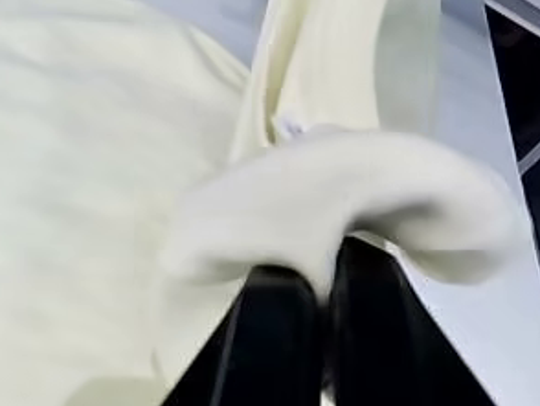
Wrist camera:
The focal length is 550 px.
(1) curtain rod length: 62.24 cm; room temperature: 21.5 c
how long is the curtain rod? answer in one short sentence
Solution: the curtain rod is 62.24 cm long.
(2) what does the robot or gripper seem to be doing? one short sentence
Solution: it seems to be handling a piece of pale cloth, maybe to fold or move it.
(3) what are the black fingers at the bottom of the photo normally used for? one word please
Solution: gripping
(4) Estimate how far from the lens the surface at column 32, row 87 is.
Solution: 0.285 meters
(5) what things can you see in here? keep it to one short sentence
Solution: there's some pale cream fabric, a pair of black gripper fingers, a light-coloured surface and something dark at the right edge.
